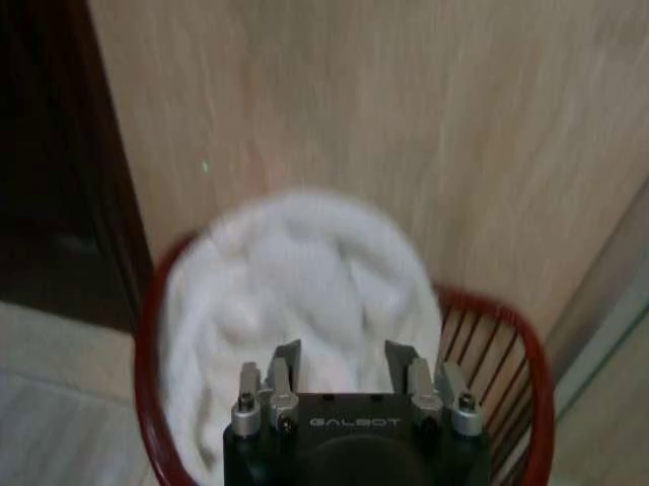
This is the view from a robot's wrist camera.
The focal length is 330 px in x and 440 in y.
In the comparison between pixel (x=514, y=328) and pixel (x=495, y=405), the closer to the camera is pixel (x=514, y=328).
From where the picture was taken, pixel (x=175, y=440) is about 26.0 cm away.
When pixel (x=500, y=400) and pixel (x=187, y=267) are compared by distance to the camera, the closer is pixel (x=187, y=267).
The depth at pixel (x=454, y=297) is 36.3 cm.
In camera coordinates, pixel (x=511, y=341) has a depth of 36.6 cm.
Straight-line distance, pixel (x=511, y=341) to pixel (x=495, y=405): 8.5 cm.
Going straight from pixel (x=187, y=267) to pixel (x=454, y=297) covers 28.1 cm.
